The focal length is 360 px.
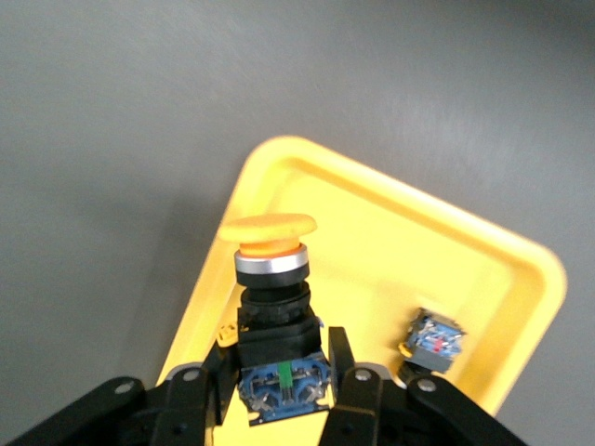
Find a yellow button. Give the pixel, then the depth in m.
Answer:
(274, 307), 0.135 m

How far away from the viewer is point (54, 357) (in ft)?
1.122

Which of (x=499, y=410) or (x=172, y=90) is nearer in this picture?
(x=172, y=90)

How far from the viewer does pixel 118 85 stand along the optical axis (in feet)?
0.983

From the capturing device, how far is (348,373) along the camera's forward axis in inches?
4.59

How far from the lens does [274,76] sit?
0.291 metres

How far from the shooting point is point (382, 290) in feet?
1.017

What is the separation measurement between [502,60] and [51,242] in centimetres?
41.3

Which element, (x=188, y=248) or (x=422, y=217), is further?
(x=188, y=248)

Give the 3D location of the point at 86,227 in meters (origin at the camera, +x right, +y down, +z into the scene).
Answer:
(-0.191, 0.003, 0.320)

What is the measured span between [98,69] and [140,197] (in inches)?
4.40

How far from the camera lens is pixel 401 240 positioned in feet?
0.992

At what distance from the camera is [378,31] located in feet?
0.921

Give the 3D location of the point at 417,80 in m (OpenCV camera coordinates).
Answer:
(0.094, -0.115, 0.284)

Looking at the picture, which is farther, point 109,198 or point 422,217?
point 109,198

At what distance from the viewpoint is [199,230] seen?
31.4 centimetres

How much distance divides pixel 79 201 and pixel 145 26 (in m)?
0.160

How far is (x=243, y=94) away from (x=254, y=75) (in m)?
0.017
